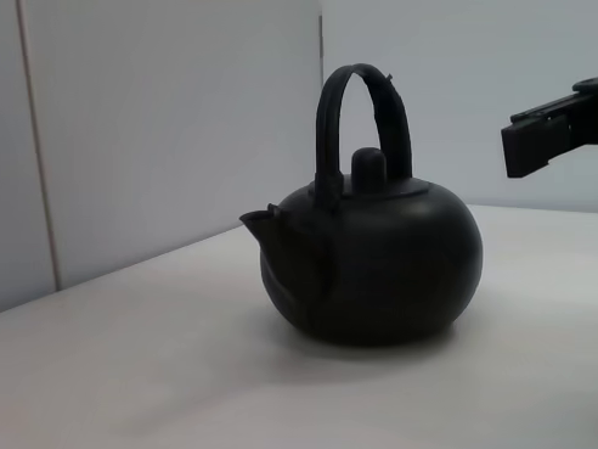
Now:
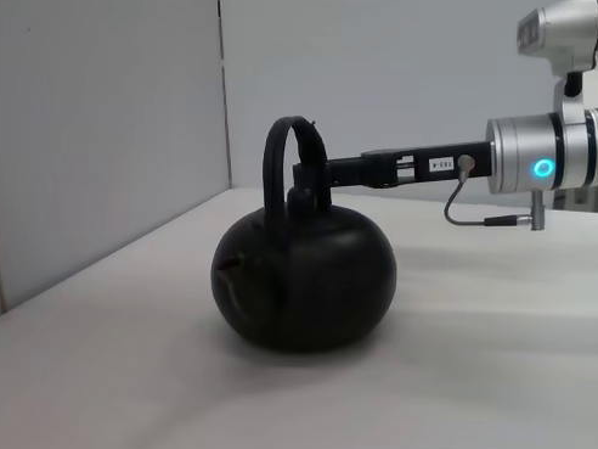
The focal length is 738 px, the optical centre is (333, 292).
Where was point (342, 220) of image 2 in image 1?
[413, 189]
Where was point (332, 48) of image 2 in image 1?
[439, 41]
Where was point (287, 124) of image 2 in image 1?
[350, 71]
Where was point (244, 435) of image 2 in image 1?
[265, 426]
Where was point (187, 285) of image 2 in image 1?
[251, 277]
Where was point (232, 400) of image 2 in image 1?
[262, 389]
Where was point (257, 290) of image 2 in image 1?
[301, 260]
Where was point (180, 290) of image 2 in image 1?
[242, 281]
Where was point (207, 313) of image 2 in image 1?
[263, 303]
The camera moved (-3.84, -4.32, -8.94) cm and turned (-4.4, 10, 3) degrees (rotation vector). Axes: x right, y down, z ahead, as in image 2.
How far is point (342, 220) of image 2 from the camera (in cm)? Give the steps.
In image 1: (413, 189)
Lens distortion: small
Without the rotation = (413, 189) rotated by (4.4, -10, -3) degrees = (277, 130)
Parallax in y = 130 - 220 = -90 px
Pixels from centre = 130 - 292 = -162 px
Depth = (focal length * move down - pixels from centre * move ahead) / parallax = (738 * (-4.32) - (-162) * (-8.94)) / (-90) = (-3188.16 - 1448.28) / (-90) = -4636.44 / (-90) = 51.5 cm
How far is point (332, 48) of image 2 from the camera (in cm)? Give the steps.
In image 1: (439, 41)
Lens distortion: small
Without the rotation = (439, 41) rotated by (4.4, -10, -3) degrees = (296, -24)
Parallax in y = -24 - 48 = -72 px
Pixels from centre = -24 - 292 = -316 px
Depth = (focal length * move down - pixels from centre * move ahead) / parallax = (738 * (-4.32) - (-316) * (-8.94)) / (-72) = (-3188.16 - 2825.04) / (-72) = -6013.2 / (-72) = 83.5 cm
